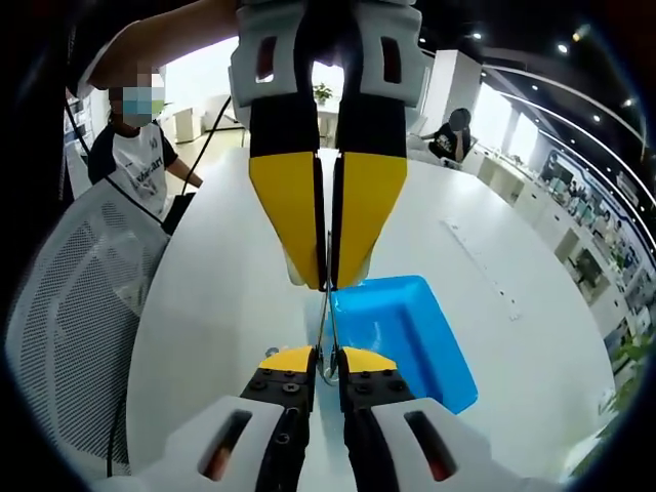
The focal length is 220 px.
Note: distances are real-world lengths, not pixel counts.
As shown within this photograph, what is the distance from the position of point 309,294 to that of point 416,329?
144 millimetres

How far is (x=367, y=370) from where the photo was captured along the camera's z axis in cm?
7.9

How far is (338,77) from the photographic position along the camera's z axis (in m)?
2.646

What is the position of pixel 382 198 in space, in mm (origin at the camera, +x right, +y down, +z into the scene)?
(16, -16, 65)

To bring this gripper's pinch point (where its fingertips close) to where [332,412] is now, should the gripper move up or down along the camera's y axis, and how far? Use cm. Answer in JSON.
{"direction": "down", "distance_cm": 9.6}

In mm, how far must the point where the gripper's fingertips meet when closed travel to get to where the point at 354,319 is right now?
128

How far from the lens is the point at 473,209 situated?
0.573 m

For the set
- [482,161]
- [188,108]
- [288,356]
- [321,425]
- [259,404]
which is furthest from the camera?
[188,108]

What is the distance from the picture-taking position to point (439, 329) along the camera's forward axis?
20.7 cm

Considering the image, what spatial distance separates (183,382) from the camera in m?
0.157

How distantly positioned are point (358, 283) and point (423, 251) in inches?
13.27

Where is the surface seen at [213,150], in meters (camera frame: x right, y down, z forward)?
(-1.799, -1.550, 2.735)

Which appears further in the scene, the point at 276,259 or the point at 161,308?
the point at 276,259

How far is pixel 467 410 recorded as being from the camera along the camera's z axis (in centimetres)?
16.6

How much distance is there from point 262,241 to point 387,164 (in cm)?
30.0

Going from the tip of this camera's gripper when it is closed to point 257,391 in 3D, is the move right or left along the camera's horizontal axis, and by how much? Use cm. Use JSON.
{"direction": "left", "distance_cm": 3.0}

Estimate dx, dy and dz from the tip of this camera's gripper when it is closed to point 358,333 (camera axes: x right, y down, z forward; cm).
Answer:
(2.8, 3.4, 11.2)

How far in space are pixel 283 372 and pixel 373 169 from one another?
0.272 feet

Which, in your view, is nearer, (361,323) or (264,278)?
(361,323)

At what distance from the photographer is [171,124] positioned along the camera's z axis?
244.2cm

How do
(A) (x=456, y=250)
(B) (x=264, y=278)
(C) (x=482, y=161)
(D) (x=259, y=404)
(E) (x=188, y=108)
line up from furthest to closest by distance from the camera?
(E) (x=188, y=108) → (C) (x=482, y=161) → (A) (x=456, y=250) → (B) (x=264, y=278) → (D) (x=259, y=404)

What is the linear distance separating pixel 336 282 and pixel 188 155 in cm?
365.6

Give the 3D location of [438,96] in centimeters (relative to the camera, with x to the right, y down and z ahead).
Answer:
(203.8, -291.4, 296.2)

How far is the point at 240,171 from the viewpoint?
1.713 ft

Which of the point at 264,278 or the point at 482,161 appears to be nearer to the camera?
the point at 264,278

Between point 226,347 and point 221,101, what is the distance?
4662mm

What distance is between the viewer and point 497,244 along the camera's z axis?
1.464ft
